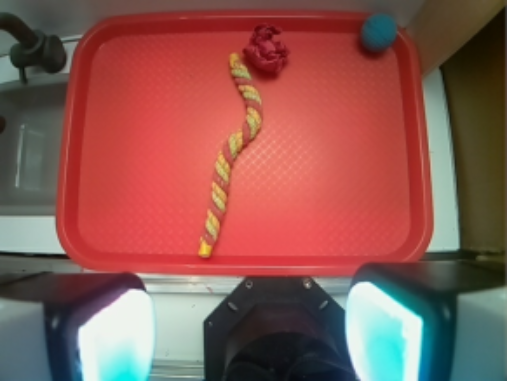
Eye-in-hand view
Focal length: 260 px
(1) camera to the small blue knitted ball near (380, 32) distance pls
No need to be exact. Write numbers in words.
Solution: twenty-seven centimetres
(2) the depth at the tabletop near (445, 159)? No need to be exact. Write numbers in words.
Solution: twenty-eight centimetres
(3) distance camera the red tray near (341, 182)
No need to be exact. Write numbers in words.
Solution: twenty-eight centimetres
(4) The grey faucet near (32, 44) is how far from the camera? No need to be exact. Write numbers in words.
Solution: twenty-seven centimetres
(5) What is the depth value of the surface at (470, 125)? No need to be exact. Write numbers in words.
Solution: twenty-six centimetres
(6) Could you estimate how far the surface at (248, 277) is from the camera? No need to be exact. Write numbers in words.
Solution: twenty-seven centimetres
